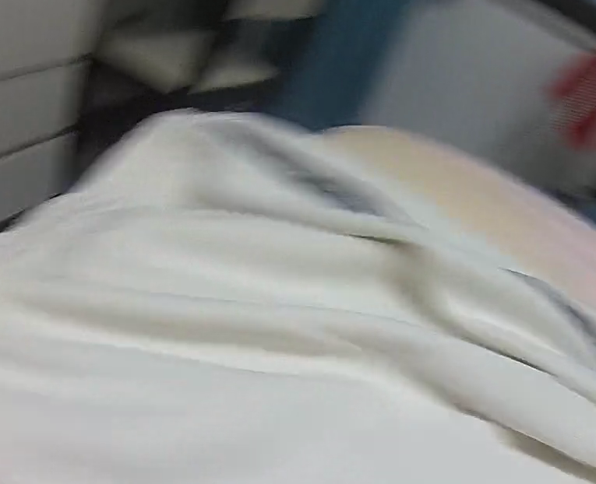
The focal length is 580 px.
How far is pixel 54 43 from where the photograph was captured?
1.087 metres

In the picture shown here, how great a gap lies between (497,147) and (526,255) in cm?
136.5

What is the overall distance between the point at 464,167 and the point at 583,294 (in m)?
0.228

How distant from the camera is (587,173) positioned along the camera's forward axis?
1.324 m

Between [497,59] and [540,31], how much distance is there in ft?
0.540

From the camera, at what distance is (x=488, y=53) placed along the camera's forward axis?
170.9 cm

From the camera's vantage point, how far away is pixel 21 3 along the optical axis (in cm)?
95.2

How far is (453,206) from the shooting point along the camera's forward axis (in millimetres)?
572

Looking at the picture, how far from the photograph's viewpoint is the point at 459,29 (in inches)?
68.07

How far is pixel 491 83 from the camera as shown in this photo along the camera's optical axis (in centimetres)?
173.7

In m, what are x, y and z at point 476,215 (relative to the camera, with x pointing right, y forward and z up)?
(0.175, 0.570, 0.029)

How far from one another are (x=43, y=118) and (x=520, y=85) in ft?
4.395

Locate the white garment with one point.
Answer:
(222, 317)

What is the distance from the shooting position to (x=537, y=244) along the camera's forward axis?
56.2cm

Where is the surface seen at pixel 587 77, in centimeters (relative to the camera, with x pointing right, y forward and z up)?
(69.9, 131.3, 44.2)
